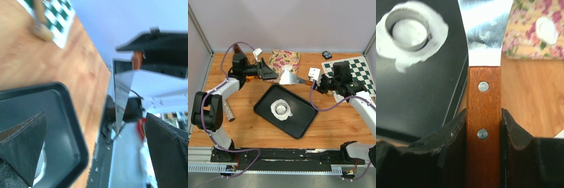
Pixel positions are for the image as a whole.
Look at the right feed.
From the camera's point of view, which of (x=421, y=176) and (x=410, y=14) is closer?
(x=421, y=176)

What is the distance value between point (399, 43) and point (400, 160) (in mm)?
316

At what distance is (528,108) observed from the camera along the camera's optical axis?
1.287 feet

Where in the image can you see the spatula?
[486, 23]

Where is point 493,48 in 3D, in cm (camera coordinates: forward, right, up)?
(11.9, 1.7, 3.2)

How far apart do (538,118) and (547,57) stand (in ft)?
0.516

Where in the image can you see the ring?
[407, 15]

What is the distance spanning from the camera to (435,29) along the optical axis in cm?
35.4

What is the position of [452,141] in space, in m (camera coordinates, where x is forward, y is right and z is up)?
(0.077, -0.007, -0.021)

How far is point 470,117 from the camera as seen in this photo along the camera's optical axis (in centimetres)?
11.0

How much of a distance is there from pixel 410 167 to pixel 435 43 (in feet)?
1.105

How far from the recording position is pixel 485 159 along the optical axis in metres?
0.102

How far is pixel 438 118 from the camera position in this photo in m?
0.344

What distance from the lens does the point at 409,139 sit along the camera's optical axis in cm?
31.9

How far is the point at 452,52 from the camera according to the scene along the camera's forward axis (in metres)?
0.361

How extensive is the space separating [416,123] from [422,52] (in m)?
0.139

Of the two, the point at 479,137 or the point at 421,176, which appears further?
the point at 479,137

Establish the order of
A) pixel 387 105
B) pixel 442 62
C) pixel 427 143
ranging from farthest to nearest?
pixel 442 62
pixel 387 105
pixel 427 143

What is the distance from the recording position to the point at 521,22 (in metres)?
0.399
